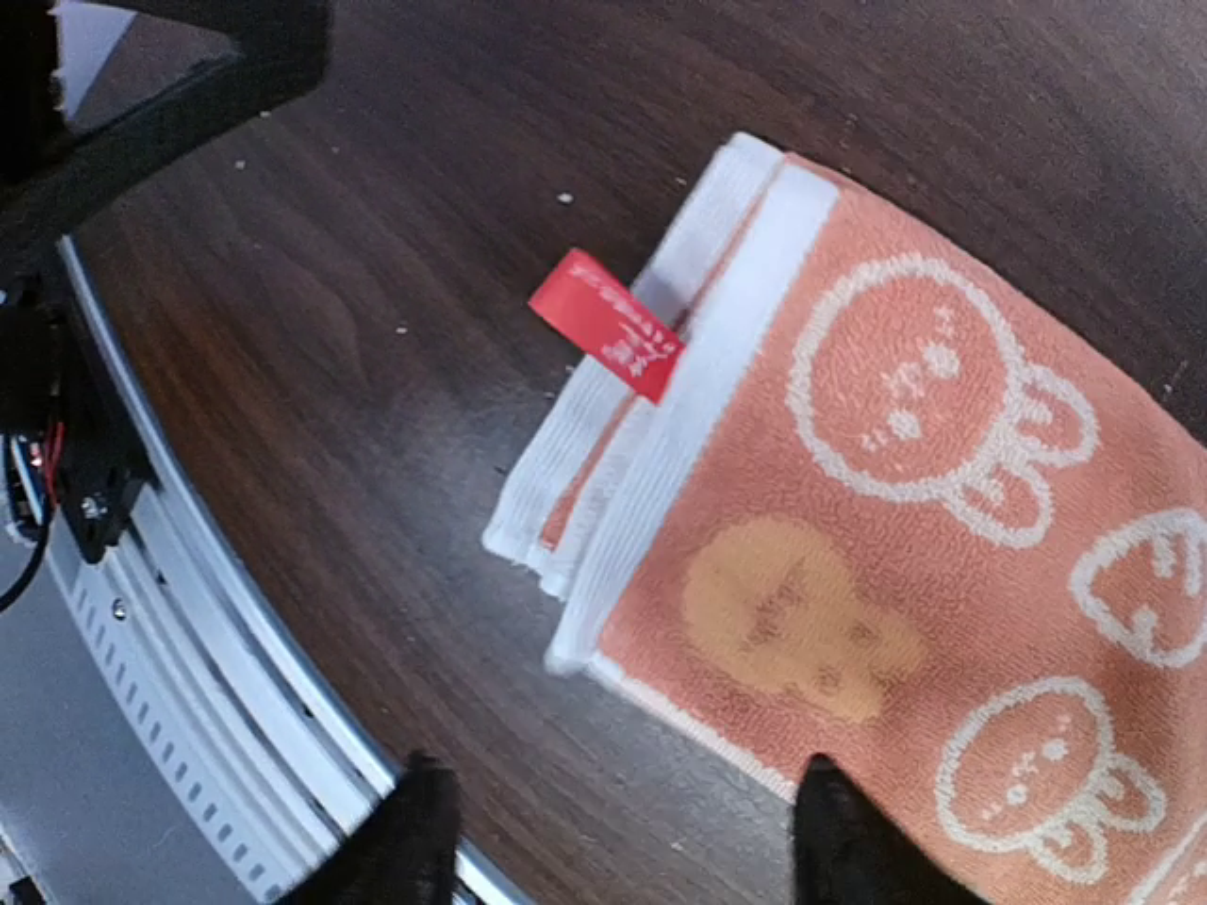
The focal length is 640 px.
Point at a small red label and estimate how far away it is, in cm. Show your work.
Pixel: (585, 302)
Edge pixels: (591, 354), (634, 300)
Size in pixels = sqrt((634 - 591)**2 + (354 - 300)**2) = 69 px
True size ~ 1.4 cm
Depth = focal length * true size / size in pixels = 640 * 1.4 / 69 = 13.0 cm
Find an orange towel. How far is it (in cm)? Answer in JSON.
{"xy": [894, 538], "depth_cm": 12.6}
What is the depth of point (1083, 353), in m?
0.111
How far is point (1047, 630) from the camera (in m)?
0.116
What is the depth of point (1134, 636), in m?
0.107
